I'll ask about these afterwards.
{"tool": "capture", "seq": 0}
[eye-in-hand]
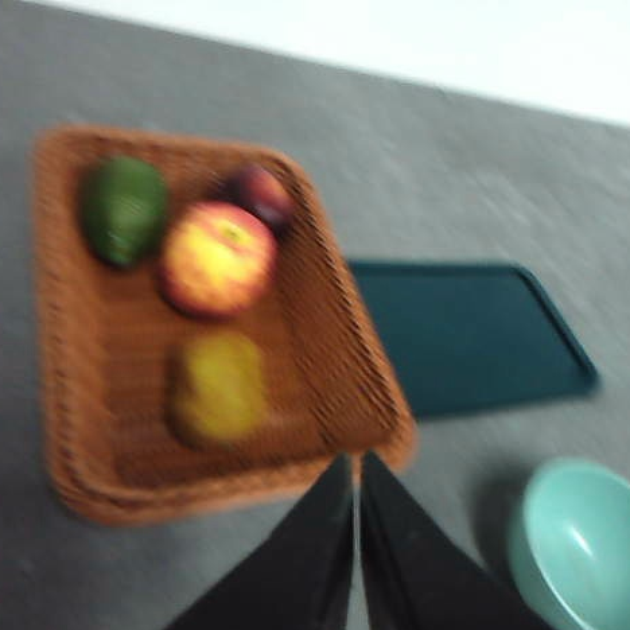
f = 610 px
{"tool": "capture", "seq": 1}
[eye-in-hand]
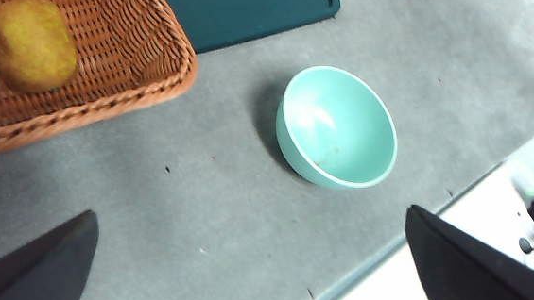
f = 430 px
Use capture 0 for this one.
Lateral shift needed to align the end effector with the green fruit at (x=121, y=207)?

15.1 cm to the left

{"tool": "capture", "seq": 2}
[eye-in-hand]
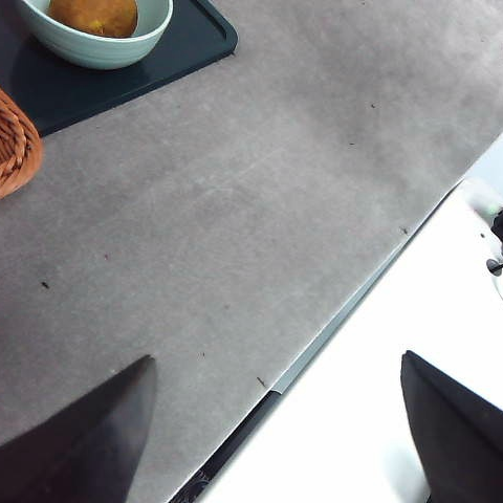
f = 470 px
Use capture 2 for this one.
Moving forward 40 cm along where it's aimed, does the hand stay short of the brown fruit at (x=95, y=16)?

No

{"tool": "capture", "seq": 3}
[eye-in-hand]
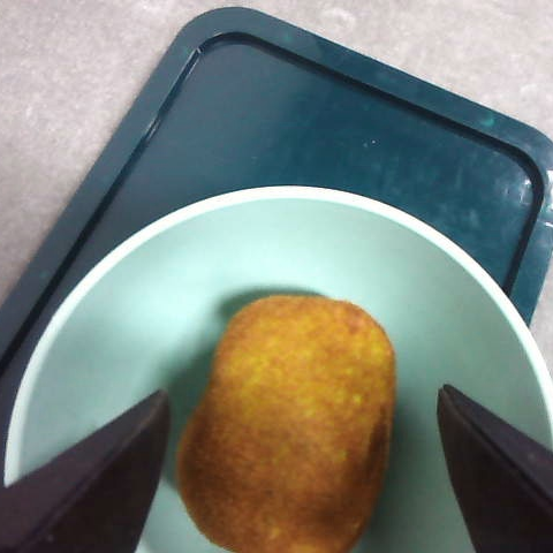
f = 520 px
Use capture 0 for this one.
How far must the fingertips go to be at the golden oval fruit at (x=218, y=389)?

22.9 cm

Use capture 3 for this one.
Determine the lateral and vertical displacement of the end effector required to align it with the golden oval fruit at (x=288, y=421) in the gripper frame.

0.5 cm to the left, 0.5 cm down

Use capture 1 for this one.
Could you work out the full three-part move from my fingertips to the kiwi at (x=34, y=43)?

15.4 cm to the left, 1.3 cm up, 19.4 cm forward

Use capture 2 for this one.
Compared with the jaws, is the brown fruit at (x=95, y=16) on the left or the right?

Left

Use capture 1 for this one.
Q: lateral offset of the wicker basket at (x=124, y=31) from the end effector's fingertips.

11.5 cm to the left

